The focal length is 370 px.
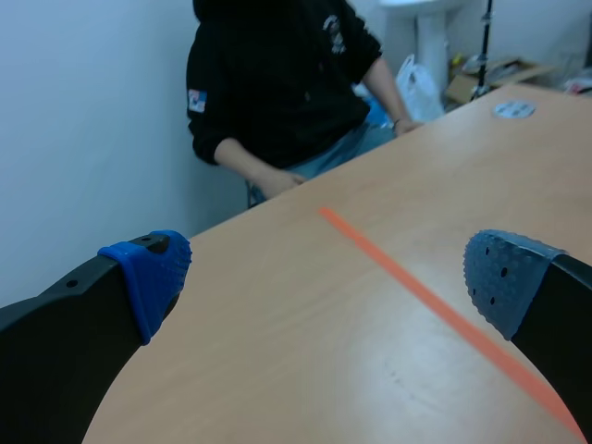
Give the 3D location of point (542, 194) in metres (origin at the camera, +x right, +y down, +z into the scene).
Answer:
(0.356, -0.050, 0.526)

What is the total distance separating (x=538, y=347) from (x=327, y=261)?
0.428 meters

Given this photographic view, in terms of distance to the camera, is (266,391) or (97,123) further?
(97,123)

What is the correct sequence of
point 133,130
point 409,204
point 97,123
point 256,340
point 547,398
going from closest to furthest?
1. point 547,398
2. point 256,340
3. point 409,204
4. point 97,123
5. point 133,130

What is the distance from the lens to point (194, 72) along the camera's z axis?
900 millimetres

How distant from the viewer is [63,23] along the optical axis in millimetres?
714

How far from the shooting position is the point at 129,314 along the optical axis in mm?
91

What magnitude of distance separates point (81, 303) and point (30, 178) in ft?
2.733

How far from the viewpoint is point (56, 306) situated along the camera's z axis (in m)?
0.068

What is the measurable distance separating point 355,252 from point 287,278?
0.341ft

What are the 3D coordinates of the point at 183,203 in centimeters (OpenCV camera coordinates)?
(-33.4, -7.2, 105.0)

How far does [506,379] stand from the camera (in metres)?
0.343

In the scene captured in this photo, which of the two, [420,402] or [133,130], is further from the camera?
[133,130]

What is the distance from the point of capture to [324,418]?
35.1cm

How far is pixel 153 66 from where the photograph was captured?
0.882m

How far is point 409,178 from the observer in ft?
2.054

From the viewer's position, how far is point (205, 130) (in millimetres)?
945

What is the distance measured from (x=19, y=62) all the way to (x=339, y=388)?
0.800 m

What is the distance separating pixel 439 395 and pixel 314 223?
315mm

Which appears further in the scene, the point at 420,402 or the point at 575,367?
the point at 420,402

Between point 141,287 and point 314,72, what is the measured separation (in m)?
0.943

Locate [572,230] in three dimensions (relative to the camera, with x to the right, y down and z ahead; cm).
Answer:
(35.2, 0.2, 46.4)

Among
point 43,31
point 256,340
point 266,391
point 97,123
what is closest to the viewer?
point 266,391
